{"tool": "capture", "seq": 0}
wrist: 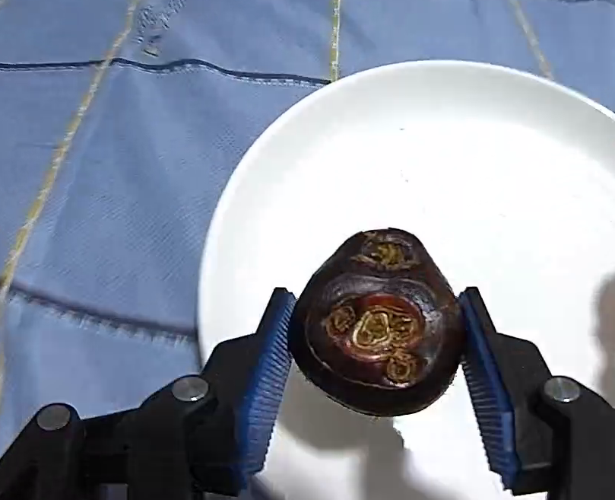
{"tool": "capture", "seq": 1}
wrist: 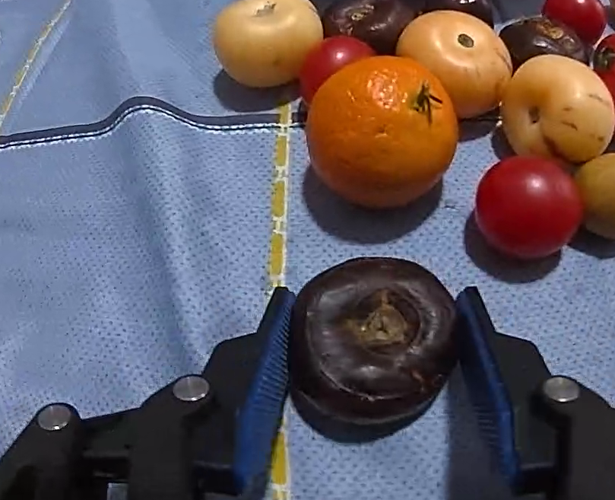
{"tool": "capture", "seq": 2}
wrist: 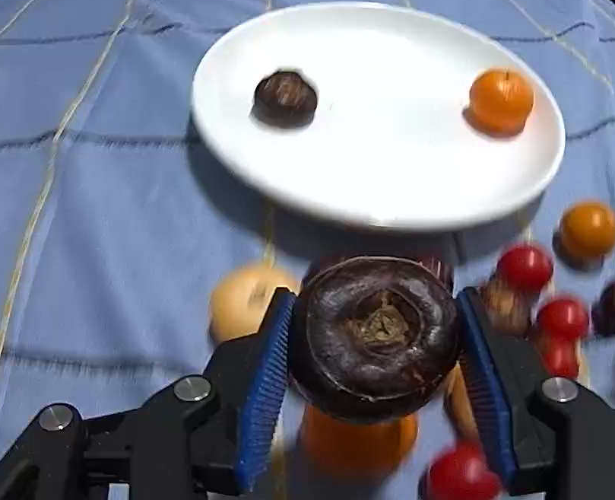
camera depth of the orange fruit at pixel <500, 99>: 287 millimeters
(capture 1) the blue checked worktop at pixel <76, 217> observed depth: 159 millimeters
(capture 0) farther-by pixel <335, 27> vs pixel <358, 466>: 144 millimeters
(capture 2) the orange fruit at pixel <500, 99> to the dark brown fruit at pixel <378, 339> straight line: 247 millimeters
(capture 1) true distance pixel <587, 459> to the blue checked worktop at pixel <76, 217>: 168 millimeters
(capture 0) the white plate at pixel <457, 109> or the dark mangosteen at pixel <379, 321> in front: The dark mangosteen
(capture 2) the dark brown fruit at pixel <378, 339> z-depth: 105 millimeters
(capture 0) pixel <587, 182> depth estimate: 220 millimeters
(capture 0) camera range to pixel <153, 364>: 186 millimeters
